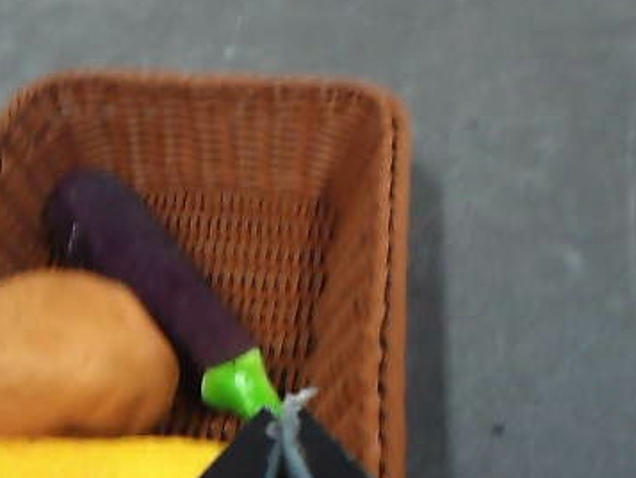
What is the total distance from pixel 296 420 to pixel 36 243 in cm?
28.3

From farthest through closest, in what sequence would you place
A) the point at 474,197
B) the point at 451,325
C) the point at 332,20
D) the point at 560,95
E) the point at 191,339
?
the point at 332,20, the point at 560,95, the point at 474,197, the point at 451,325, the point at 191,339

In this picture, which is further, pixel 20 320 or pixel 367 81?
pixel 367 81

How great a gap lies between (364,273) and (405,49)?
32.5 centimetres

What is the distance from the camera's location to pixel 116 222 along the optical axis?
33.3 centimetres

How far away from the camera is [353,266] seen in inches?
12.71

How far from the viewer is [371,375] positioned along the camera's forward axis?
0.822 ft

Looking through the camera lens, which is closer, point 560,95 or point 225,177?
point 225,177

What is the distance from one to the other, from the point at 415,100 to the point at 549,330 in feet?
0.70

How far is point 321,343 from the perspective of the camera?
0.33m

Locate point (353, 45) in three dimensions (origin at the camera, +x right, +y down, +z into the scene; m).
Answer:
(0.026, -0.141, 0.594)

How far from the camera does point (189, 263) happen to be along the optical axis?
1.074 feet

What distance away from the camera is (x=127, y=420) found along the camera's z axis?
0.26 m

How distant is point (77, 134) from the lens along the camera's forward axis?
411mm

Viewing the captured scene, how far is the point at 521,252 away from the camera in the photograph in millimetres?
403

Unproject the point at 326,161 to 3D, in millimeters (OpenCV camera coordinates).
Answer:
(4, -39, 411)

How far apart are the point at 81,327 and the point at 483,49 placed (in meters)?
0.42
